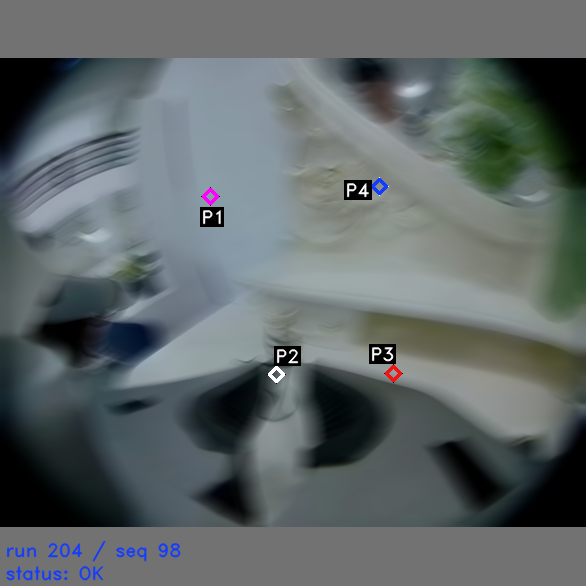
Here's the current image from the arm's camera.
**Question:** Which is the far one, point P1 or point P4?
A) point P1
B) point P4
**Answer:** A

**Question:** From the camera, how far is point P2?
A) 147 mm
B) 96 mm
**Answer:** A

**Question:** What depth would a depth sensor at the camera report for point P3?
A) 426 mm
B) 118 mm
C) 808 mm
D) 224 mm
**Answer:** B

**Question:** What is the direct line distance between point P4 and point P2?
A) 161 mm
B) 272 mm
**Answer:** B

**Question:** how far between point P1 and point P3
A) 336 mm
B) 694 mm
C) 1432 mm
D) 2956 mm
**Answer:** B

